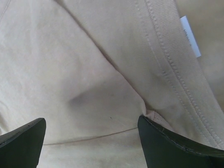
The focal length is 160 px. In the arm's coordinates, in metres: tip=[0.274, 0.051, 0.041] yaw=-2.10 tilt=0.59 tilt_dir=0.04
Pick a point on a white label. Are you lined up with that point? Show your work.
White label: at (190, 36)
Where the gripper would land: (97, 113)
Offset right in the image ≈ 0.071 m
Offset up in the image ≈ 0.072 m
Image right, in the arm's axes = (cos(yaw), sin(yaw)) = (cos(-2.10), sin(-2.10)) = (-0.505, -0.863)
Image up, in the arm's axes = (-sin(yaw), cos(yaw)) = (0.863, -0.505)
Move = offset right * image right + offset up * image up = 0.071 * (-0.505, -0.863) + 0.072 * (0.863, -0.505) = (0.026, -0.098) m
Goal = tip + move = (0.274, 0.051) + (0.026, -0.098) = (0.300, -0.047) m
Distance to move = sqrt(0.026^2 + (-0.098)^2) = 0.101 m
Lined up (within 0.02 m)? 0.101 >= 0.02, so no
